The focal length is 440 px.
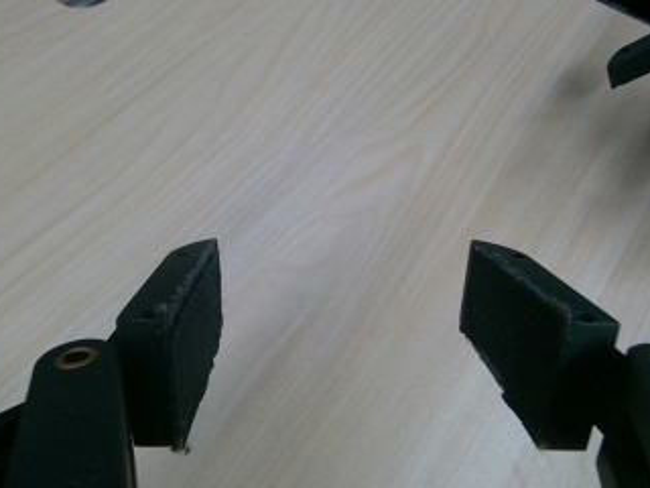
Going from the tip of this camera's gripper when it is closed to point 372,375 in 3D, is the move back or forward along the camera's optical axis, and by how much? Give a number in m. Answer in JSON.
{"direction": "forward", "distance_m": 0.105}

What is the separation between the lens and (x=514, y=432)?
21.2 centimetres

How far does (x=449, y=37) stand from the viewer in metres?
0.33

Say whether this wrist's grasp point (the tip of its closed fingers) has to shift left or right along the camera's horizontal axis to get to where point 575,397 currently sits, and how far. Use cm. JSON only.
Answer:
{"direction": "right", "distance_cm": 3.7}

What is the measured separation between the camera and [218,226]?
9.72 inches

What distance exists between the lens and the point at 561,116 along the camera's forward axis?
0.990 ft

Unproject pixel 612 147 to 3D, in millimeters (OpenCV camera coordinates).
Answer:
(186, -63, 293)

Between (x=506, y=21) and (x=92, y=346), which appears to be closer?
(x=92, y=346)

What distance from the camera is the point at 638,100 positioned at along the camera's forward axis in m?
0.31

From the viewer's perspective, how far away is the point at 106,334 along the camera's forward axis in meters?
0.22

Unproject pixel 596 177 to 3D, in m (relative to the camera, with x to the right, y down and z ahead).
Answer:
(0.169, -0.041, 0.282)

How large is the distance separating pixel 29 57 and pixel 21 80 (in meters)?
0.02

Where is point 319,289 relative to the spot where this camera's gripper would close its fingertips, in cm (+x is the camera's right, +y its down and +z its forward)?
(-0.7, 1.7, 12.2)

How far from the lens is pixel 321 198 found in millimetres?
261

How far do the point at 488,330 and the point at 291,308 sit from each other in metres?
0.15

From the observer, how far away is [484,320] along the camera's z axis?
0.314ft

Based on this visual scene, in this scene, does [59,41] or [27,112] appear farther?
[59,41]

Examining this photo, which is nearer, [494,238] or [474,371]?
[474,371]

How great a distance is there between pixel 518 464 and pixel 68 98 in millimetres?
330

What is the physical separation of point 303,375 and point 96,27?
11.12 inches

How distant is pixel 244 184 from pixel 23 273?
0.13 metres

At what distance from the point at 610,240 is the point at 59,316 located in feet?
1.01

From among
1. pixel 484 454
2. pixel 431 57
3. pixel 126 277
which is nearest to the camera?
pixel 484 454

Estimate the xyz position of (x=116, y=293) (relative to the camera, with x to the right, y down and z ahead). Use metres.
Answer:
(-0.109, 0.026, 0.225)

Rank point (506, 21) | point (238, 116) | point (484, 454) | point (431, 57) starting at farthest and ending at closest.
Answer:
point (506, 21)
point (431, 57)
point (238, 116)
point (484, 454)

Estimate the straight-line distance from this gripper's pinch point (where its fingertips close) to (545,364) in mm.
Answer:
52

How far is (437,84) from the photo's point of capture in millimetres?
307
